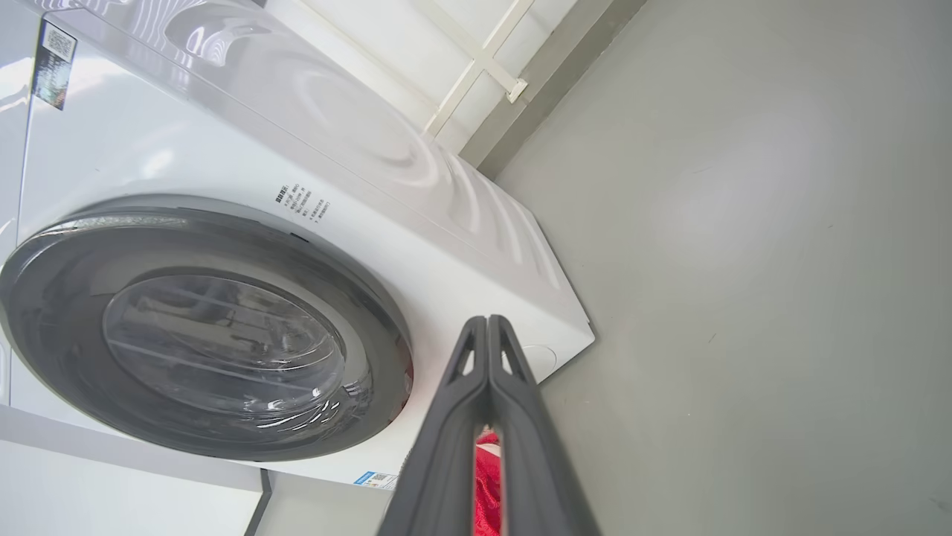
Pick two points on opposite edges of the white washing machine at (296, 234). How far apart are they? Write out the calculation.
Actual size ≈ 79.5 cm
Edges: (296, 36), (296, 473)
Size in pixels = 473 − 36 = 437 px
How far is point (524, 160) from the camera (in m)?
1.162
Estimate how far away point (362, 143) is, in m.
0.505
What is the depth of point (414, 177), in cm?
54.7
